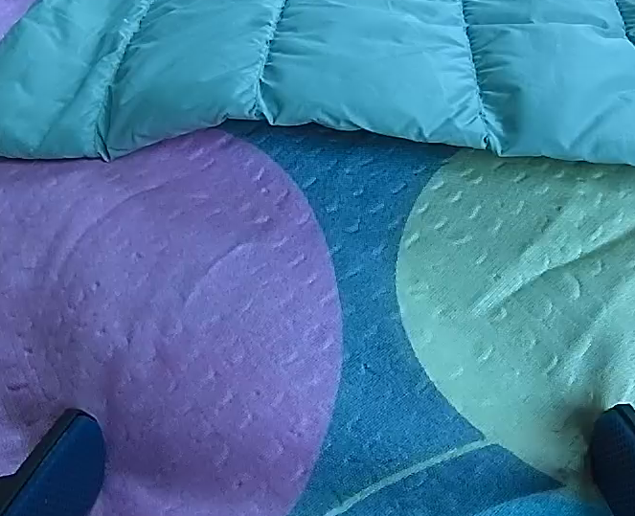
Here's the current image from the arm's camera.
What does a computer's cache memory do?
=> It keeps frequently used data close to the processor so it can be reached faster.
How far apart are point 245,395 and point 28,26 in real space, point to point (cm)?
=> 15
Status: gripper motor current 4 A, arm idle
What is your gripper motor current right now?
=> 4 A
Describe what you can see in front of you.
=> A puffy teal quilted item with a shiny surface lies across the top of the view. Below it is a textured fabric with large rounded shapes in purple and pale green on a blue background. The dark tips of your gripper show at the lower left and lower right.
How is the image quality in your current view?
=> The light is cool and fairly dim, but the fabric texture is still easy to make out.
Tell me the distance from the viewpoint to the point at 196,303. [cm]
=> 12
